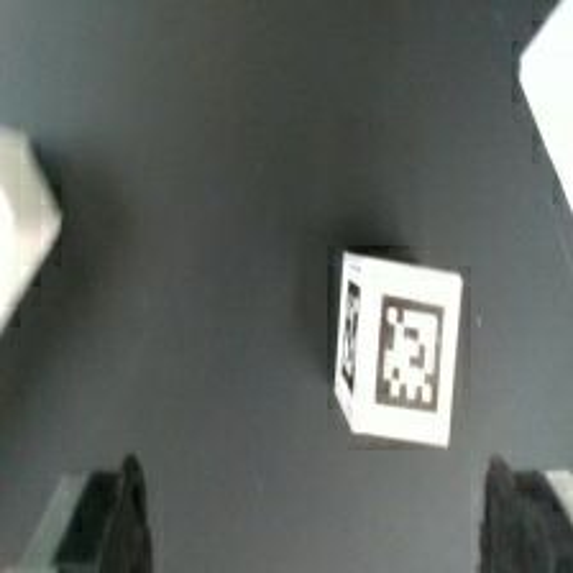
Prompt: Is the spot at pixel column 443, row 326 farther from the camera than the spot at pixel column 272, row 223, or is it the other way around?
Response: the spot at pixel column 272, row 223

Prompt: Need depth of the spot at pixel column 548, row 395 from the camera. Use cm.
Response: roughly 15.9 centimeters

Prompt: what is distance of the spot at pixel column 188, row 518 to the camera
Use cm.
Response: roughly 15.1 centimeters

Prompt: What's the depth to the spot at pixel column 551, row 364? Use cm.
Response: roughly 15.8 centimeters

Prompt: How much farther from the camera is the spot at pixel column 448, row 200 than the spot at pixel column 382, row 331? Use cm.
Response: roughly 2.9 centimeters

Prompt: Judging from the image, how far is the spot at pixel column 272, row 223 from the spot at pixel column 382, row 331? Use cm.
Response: roughly 4.8 centimeters

